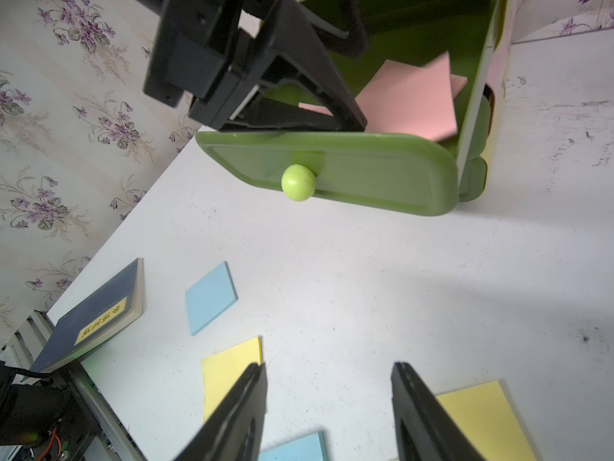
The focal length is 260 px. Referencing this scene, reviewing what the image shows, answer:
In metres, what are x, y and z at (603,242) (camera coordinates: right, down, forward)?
(0.272, 0.010, 0.219)

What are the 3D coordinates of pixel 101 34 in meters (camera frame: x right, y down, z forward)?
(-0.463, -0.414, 0.614)

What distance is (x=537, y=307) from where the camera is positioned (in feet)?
0.715

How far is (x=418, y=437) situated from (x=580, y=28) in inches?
24.19

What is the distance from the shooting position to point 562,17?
0.380 metres

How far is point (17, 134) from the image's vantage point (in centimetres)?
54.6

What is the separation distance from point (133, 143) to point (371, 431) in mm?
785

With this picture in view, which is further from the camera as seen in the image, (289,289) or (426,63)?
(289,289)

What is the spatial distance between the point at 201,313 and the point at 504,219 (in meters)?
0.404

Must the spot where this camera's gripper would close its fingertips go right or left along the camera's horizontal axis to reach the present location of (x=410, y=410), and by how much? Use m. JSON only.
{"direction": "right", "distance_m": 0.021}

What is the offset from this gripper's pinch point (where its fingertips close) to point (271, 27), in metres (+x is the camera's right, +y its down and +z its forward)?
(-0.023, -0.136, 0.023)

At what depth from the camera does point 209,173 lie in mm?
602

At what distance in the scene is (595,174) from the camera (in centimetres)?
25.1

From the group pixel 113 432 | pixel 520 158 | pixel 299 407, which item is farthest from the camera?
pixel 113 432

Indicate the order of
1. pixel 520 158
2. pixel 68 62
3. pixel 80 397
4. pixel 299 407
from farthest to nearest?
pixel 68 62 → pixel 80 397 → pixel 520 158 → pixel 299 407

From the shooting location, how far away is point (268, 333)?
323mm

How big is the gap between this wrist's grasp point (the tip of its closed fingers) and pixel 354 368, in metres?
0.187

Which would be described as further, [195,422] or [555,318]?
[195,422]

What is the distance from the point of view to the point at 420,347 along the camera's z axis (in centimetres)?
24.2

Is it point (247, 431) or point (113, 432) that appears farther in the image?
point (113, 432)

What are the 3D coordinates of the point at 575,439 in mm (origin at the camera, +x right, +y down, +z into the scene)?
(190, 138, 172)

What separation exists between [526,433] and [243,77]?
0.972 feet

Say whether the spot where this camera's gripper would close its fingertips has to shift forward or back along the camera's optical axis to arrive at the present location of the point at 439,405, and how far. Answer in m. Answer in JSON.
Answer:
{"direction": "back", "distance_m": 0.030}

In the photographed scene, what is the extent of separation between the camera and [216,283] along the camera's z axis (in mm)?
404

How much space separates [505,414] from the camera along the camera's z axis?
19.1 centimetres

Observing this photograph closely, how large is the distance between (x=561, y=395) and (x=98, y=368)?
22.56 inches

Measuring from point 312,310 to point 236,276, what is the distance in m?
0.142
